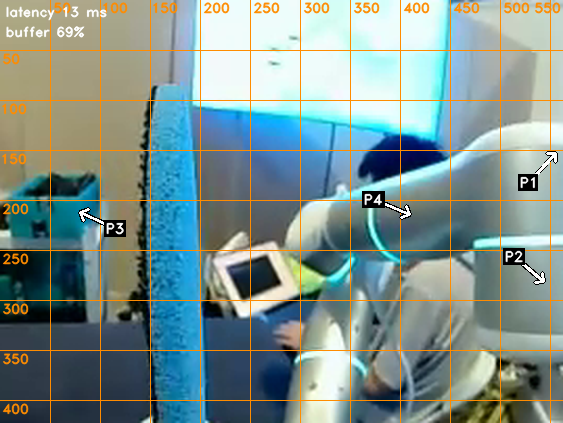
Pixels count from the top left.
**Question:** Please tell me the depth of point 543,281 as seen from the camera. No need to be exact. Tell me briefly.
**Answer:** Close to 28 cm.

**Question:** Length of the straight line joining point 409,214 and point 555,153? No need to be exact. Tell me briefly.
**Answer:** Roughly 18 cm.

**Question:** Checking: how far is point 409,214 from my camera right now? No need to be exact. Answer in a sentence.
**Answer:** It's about 44 cm away.

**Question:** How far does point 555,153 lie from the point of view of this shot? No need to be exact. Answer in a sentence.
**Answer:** It's about 28 cm away.

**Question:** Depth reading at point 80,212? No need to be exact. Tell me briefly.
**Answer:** Estimated at 150 cm.

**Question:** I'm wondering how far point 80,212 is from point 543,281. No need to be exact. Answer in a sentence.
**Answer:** It's about 153 cm.

